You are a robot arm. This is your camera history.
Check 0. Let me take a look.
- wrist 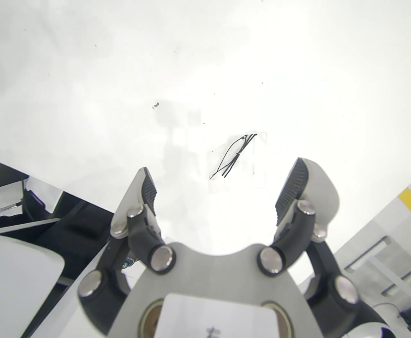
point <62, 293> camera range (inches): 10
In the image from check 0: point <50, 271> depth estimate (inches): 9
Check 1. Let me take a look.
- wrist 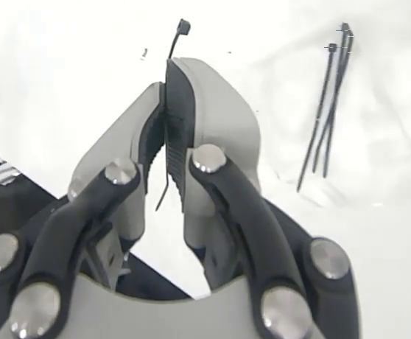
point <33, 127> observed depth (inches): 15
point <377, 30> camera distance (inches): 7
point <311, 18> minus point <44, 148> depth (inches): -7
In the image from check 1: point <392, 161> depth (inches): 8
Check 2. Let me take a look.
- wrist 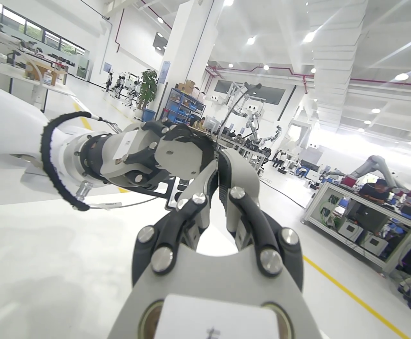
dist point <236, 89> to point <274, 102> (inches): 122
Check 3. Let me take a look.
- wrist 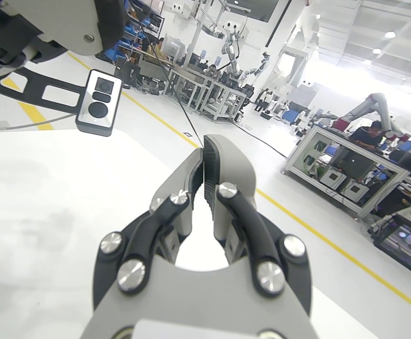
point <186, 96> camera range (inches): 162
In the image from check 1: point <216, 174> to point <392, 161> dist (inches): 6
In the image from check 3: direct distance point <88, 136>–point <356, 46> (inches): 313
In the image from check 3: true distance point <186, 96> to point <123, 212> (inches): 164
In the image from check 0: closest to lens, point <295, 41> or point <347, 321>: point <347, 321>
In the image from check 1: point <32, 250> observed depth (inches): 3
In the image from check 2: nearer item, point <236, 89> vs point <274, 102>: point <236, 89>
